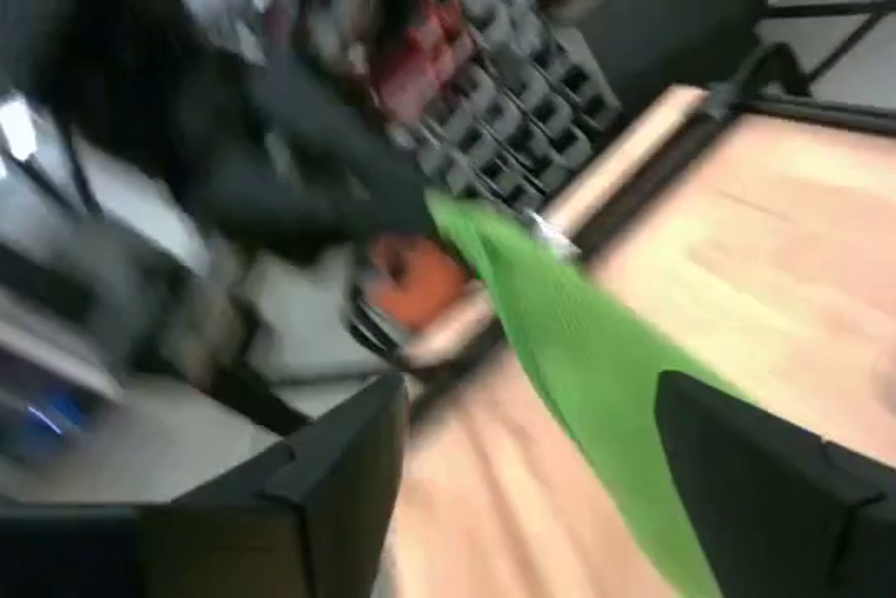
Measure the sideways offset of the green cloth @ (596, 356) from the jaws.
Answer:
right: 21 millimeters
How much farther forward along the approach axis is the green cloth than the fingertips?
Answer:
roughly 33 millimeters
